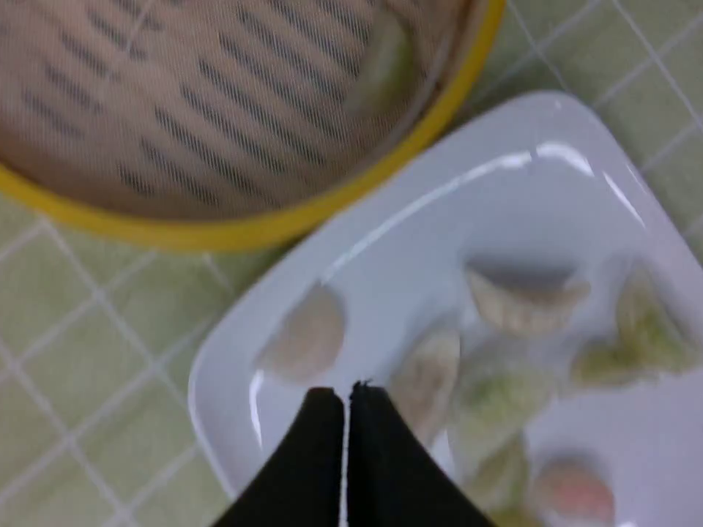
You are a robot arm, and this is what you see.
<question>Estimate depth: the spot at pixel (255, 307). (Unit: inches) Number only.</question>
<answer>11.5</answer>
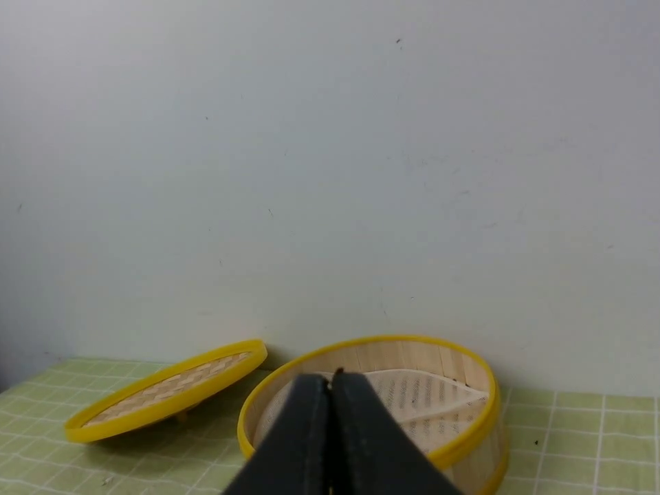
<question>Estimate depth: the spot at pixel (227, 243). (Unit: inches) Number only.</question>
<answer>32.5</answer>
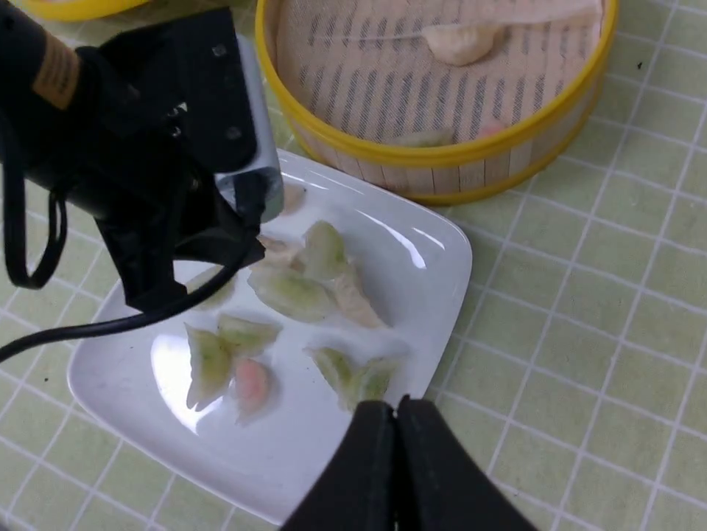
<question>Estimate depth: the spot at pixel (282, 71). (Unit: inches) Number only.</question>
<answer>20.3</answer>
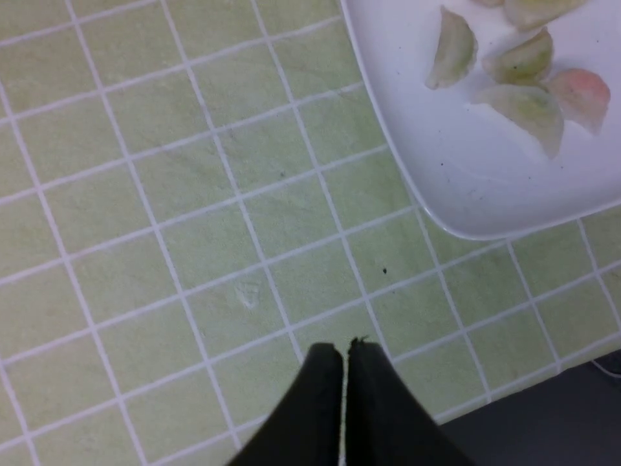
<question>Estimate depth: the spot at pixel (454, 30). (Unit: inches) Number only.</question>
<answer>13.4</answer>
